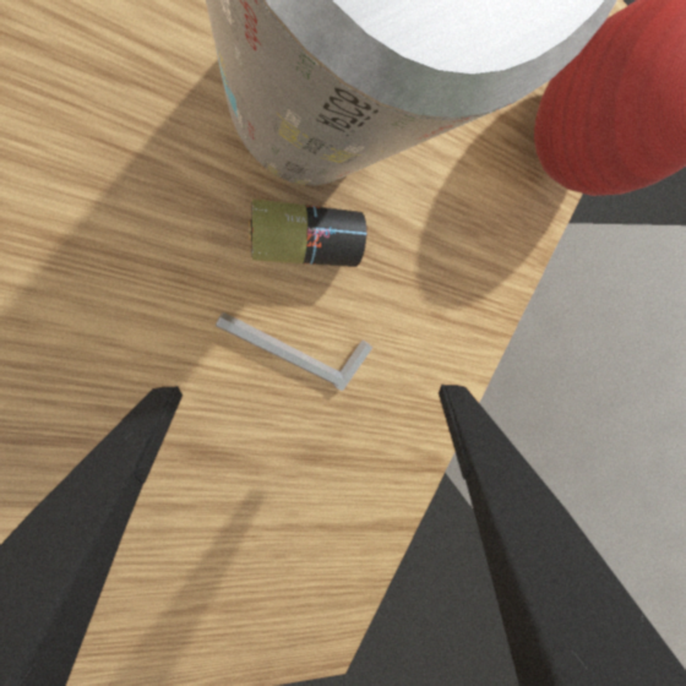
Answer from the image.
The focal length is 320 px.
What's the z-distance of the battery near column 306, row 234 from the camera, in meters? Around 0.136 meters.
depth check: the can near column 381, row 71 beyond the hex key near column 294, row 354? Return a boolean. False
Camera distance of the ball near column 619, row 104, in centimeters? It's about 12.0 centimeters away.
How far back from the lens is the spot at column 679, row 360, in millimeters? The depth is 404 millimeters.
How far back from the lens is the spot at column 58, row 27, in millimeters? It's 114 millimeters away.
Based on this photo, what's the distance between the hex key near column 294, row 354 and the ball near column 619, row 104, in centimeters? Approximately 17.1 centimeters.
